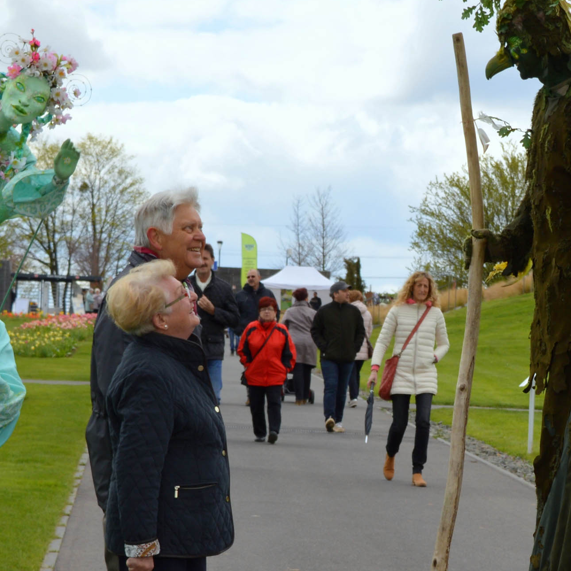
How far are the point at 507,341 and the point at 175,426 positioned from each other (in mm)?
33369

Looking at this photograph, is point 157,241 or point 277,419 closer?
point 157,241

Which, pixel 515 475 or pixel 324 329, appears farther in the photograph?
pixel 324 329

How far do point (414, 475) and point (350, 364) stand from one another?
5.07 metres

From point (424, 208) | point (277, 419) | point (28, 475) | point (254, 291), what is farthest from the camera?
point (424, 208)

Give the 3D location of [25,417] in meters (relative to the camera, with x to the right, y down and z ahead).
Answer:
(-3.73, 1.88, 16.44)

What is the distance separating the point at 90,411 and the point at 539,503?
13605 mm

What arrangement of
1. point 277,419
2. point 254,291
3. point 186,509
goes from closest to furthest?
1. point 186,509
2. point 277,419
3. point 254,291

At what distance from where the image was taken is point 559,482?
4158mm

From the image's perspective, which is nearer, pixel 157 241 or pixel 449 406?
pixel 157 241

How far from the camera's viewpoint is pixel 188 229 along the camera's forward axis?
4.49m

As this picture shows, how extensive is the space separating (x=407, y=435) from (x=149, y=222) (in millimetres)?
12318

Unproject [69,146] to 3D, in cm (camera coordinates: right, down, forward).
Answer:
(-77, -49, 412)

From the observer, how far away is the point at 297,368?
20.6 meters

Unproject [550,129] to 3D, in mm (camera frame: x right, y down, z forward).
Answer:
(945, -553, 4222)

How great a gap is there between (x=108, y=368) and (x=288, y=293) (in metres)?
36.5

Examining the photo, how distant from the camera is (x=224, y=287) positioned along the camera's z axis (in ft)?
40.4

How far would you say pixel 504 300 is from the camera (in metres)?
50.8

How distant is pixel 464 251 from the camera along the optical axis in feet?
15.8

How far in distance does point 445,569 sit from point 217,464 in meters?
0.91

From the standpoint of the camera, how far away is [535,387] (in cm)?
436

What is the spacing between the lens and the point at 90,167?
5977 centimetres

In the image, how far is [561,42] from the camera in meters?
4.23
